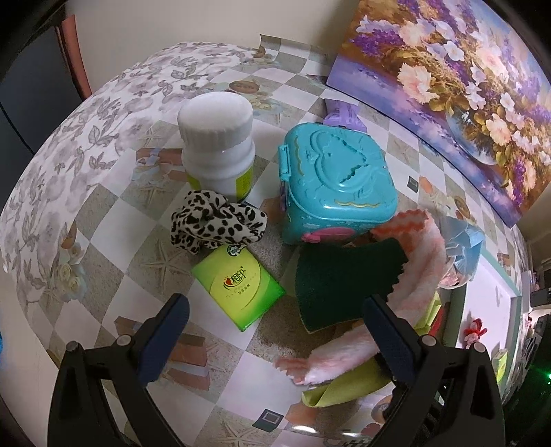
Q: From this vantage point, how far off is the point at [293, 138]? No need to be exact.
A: Close to 14 cm.
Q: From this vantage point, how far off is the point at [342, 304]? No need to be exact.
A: Close to 15 cm.
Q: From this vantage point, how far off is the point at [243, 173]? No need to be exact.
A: Close to 15 cm.
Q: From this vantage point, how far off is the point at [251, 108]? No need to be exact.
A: Close to 12 cm.
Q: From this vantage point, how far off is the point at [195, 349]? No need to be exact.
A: Close to 15 cm.
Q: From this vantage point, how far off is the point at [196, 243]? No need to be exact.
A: Close to 16 cm.
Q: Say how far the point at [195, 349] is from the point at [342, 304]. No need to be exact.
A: About 13 cm.
